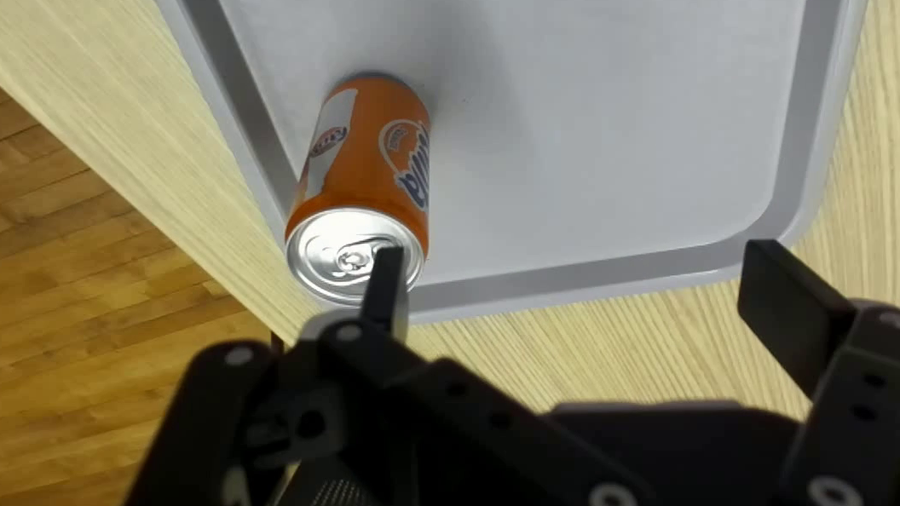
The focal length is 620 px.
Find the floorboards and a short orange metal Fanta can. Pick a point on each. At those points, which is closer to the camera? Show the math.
Floorboards: at (60, 257), depth ≈ 135.7 cm
Short orange metal Fanta can: at (366, 163), depth ≈ 24.6 cm
Depths: 24.6 < 135.7
Answer: short orange metal Fanta can
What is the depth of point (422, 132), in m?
0.293
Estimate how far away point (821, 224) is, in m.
0.381
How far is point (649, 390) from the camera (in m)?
0.486
